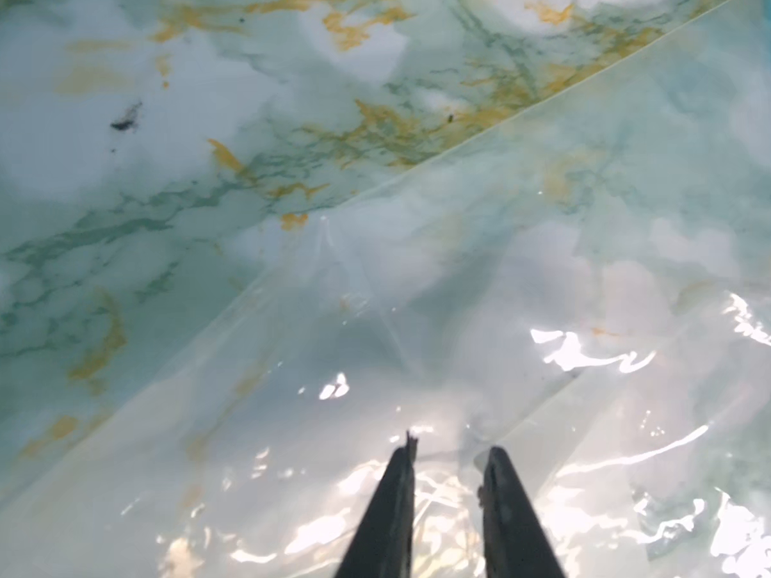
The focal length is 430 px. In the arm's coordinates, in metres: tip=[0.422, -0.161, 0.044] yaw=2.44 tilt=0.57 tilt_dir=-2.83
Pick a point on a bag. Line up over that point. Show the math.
Bag: at (602, 297)
Where the gripper would land: (405, 412)
Gap right in the picture ≈ 0.067 m
Gap up in the picture ≈ 0.029 m
Picture right, in the arm's axes = (cos(yaw), sin(yaw)) = (cos(2.44), sin(2.44)) = (-0.764, 0.645)
Picture up, in the arm's axes = (-sin(yaw), cos(yaw)) = (-0.645, -0.764)
Move = gap right · picture right + gap up · picture up = 0.067 · (-0.764, 0.645) + 0.029 · (-0.645, -0.764) = (-0.070, 0.021) m
New position = tip + move = (0.422, -0.161) + (-0.070, 0.021) = (0.352, -0.140) m
Distance to move = √((-0.070)² + 0.021²) = 0.073 m
Lined up before the move (within 0.02 m)? 0.073 ≥ 0.02, so no
